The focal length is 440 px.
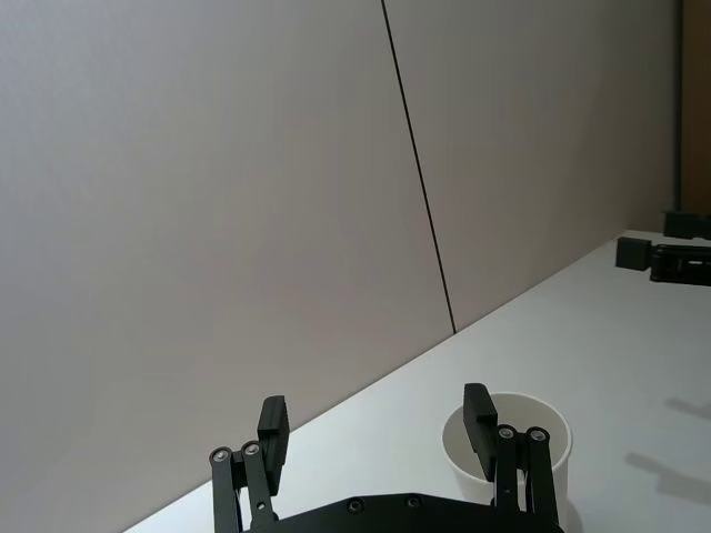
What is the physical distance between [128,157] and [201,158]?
0.065 meters

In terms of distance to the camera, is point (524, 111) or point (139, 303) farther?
point (524, 111)

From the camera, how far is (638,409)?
434mm

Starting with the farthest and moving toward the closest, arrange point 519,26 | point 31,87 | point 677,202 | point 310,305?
point 677,202, point 519,26, point 310,305, point 31,87

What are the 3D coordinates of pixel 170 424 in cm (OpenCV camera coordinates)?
(-19.7, 17.4, 45.9)

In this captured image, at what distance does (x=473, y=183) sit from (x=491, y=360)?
9.41 inches

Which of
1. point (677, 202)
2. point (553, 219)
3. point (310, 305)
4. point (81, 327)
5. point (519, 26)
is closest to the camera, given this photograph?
point (81, 327)

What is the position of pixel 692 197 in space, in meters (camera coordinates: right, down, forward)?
(0.624, -0.117, 0.806)

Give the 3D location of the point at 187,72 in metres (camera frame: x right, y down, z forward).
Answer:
(-0.160, -0.177, 0.409)

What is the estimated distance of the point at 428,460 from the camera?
0.441 metres

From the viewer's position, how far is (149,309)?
430 millimetres

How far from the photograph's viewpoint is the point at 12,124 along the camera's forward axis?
352 mm

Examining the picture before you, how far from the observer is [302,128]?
18.68 inches

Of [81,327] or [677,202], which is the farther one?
[677,202]

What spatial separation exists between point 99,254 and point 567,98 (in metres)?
0.662

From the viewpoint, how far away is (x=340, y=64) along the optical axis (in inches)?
18.99

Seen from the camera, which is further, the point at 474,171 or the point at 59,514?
the point at 474,171

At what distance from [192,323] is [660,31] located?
0.871 metres

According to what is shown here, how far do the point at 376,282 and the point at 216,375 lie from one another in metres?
0.218

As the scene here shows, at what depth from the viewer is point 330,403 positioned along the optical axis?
553 mm

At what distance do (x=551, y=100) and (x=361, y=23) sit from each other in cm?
32.9

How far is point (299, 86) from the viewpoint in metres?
0.464

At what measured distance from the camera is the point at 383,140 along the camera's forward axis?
0.526 metres
